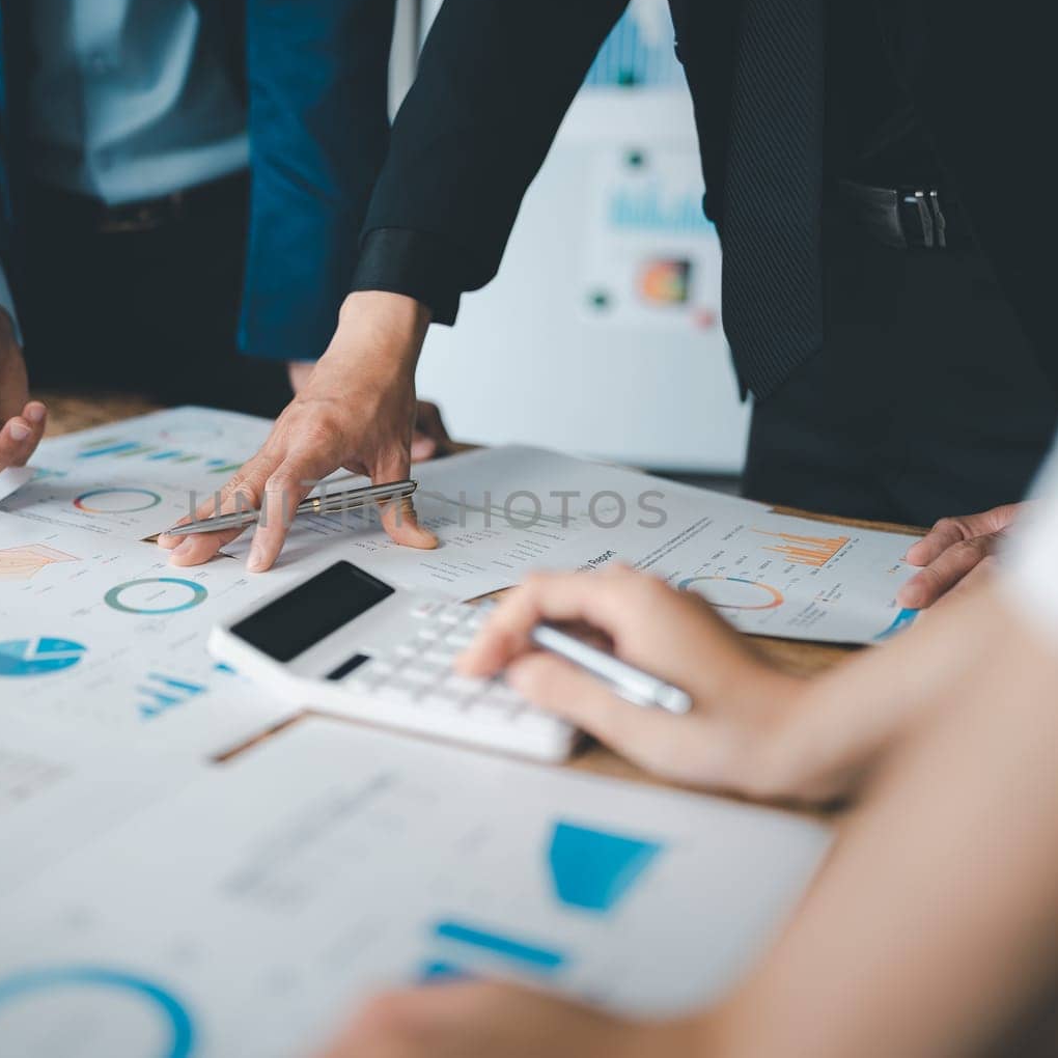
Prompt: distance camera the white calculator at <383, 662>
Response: Approximately 559 mm.

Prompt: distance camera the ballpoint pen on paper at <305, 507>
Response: Approximately 727 mm.

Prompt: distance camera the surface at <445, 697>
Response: Approximately 531 mm.

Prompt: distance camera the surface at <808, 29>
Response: Approximately 774 mm.

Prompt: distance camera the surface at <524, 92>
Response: Approximately 839 mm.

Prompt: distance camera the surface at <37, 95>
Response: Approximately 1029 mm.

